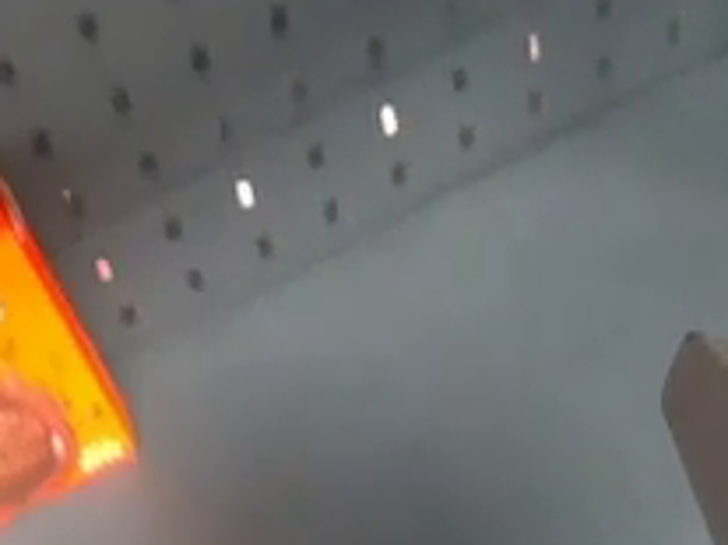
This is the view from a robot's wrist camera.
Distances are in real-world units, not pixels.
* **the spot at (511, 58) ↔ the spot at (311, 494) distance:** 15cm
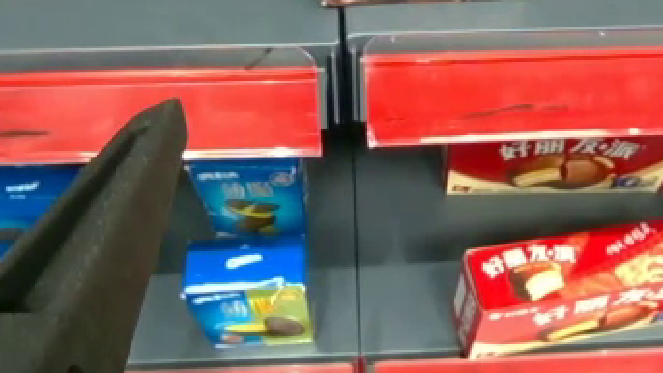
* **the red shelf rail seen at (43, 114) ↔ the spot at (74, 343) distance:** 22cm
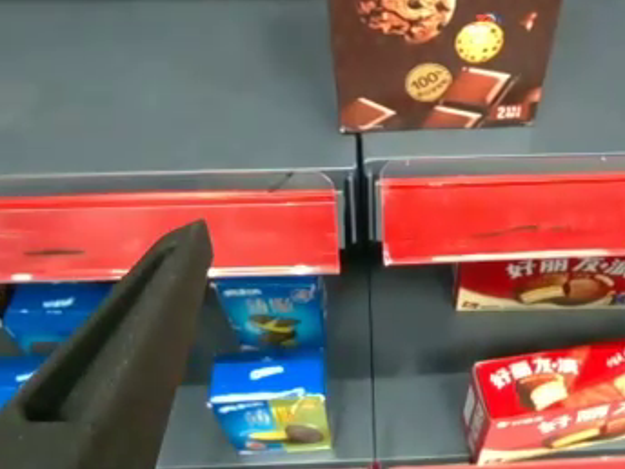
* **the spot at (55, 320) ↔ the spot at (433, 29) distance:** 46cm
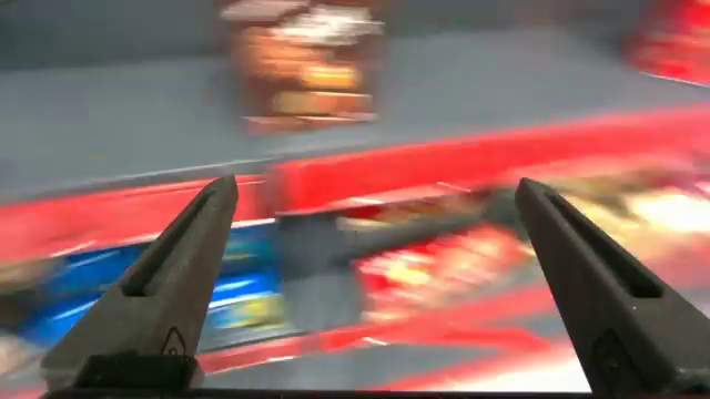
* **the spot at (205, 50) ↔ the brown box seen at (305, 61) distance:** 16cm
